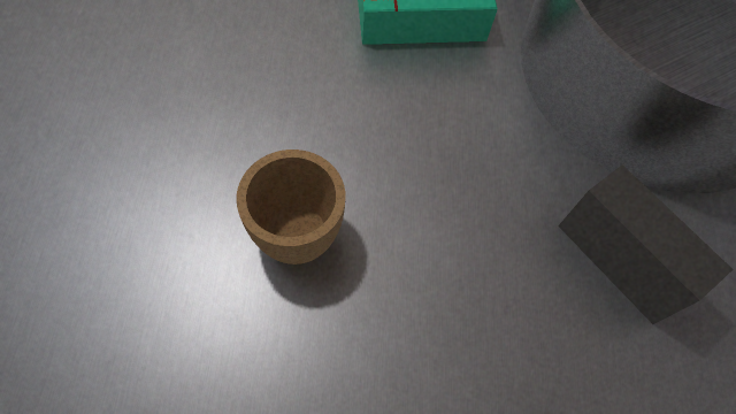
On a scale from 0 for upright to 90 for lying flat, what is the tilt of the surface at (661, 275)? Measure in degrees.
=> 0°.
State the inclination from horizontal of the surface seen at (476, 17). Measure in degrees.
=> 90°.
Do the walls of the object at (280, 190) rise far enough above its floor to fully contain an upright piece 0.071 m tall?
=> No.
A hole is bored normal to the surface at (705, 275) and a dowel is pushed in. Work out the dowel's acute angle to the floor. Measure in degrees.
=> 90°.
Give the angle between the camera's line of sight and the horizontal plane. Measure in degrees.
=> 64°.
